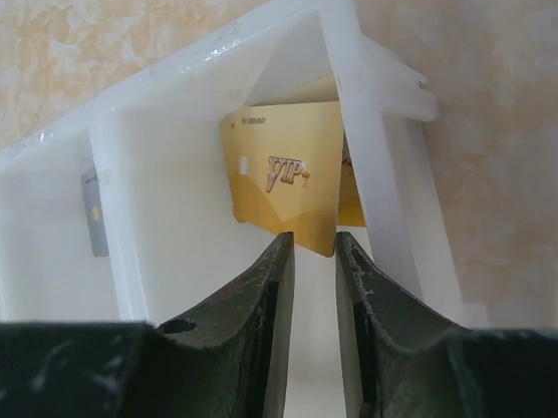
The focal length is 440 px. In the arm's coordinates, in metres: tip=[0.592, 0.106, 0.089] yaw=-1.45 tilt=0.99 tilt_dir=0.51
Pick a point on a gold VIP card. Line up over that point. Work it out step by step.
Gold VIP card: pixel (289, 164)
Spot straight below the gripper: (325, 237)
Error right in the image ≈ -0.018 m
Error up in the image ≈ 0.026 m
Image right, in the arm's axes = (cos(yaw), sin(yaw)) = (cos(-1.45), sin(-1.45)) = (0.121, -0.993)
Image up, in the arm's axes = (-sin(yaw), cos(yaw)) = (0.993, 0.121)
Move = error right * image right + error up * image up = -0.018 * (0.121, -0.993) + 0.026 * (0.993, 0.121) = (0.024, 0.021) m
Goal = tip + move = (0.592, 0.106) + (0.024, 0.021) = (0.616, 0.127) m
Length of the move = sqrt(0.024^2 + 0.021^2) = 0.032 m
Already lined up (within 0.02 m)? 0.032 >= 0.02, so no
